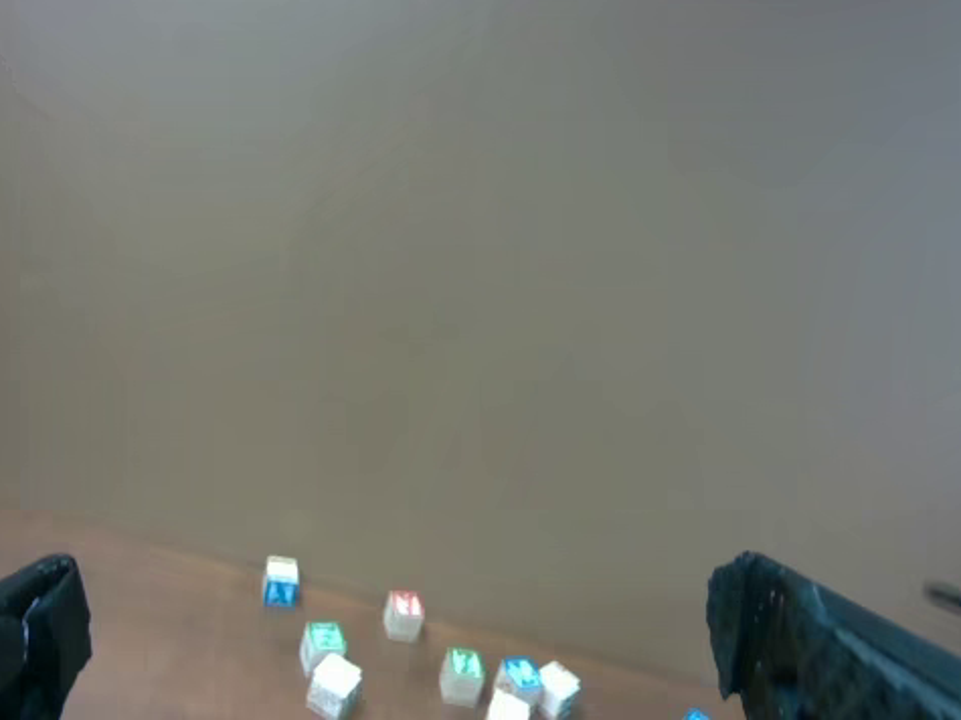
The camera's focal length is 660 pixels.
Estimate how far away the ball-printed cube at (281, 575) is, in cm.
63.4
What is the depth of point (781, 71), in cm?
55.6
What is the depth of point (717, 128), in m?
0.567
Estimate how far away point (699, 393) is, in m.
0.620
